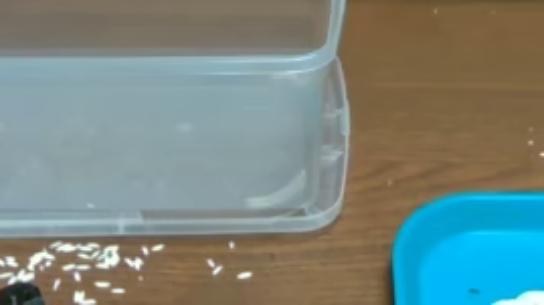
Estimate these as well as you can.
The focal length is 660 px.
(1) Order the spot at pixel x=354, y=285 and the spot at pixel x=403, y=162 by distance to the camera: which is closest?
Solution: the spot at pixel x=354, y=285
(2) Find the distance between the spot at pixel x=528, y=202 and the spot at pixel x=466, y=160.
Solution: about 6.8cm
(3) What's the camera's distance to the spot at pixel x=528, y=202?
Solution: about 33.9cm
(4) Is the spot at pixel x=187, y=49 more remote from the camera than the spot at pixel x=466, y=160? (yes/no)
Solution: yes
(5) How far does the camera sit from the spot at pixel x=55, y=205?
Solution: about 37.5cm
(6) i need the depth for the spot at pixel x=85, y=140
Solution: about 34.6cm
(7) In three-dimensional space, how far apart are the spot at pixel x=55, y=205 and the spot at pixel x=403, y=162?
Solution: about 19.9cm
